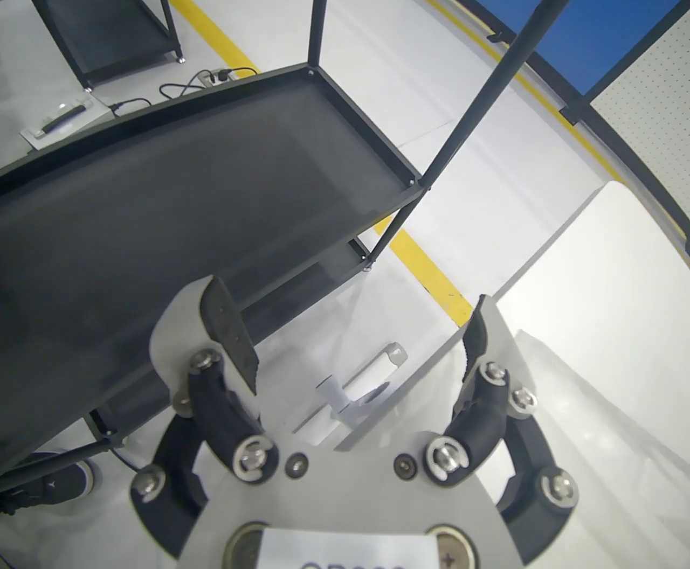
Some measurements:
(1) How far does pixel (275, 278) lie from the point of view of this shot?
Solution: about 0.384 m
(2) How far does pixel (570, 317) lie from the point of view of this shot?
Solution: about 0.169 m
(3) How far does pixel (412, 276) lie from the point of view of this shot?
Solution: about 0.915 m
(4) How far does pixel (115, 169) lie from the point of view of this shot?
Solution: about 0.384 m
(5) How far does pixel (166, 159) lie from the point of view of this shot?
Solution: about 0.408 m
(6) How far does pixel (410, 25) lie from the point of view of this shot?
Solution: about 1.422 m
